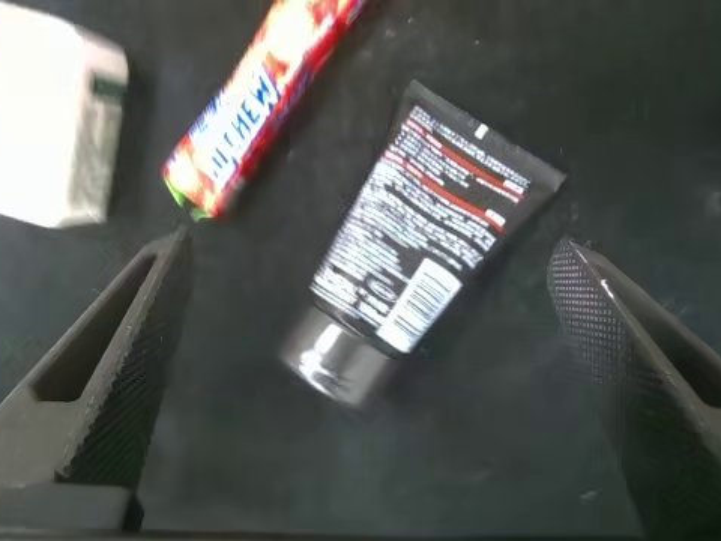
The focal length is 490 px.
[request] how much further is the point at (24, 238) than the point at (184, 275) from the cam
(in cm)
[reply] Close to 12.3 centimetres.
[request] Which one is less deep in the scene, the point at (125, 514) or the point at (287, 181)?
[reply] That's the point at (125, 514).
[request] Estimate the distance between the camera and the point at (672, 149). (in cm)
[reply] 20.3 centimetres, roughly.
[request] Tell me the distance between the point at (184, 275) and the point at (170, 253). (in cm)
[reply] Looks like 1.0 centimetres.
[request] What's the distance to the point at (603, 284) from the camera position? (in cm)
[reply] It's roughly 10.7 centimetres from the lens.
[request] Quick one: depth of the point at (170, 253)? (in cm)
[reply] About 11.2 centimetres from the camera.
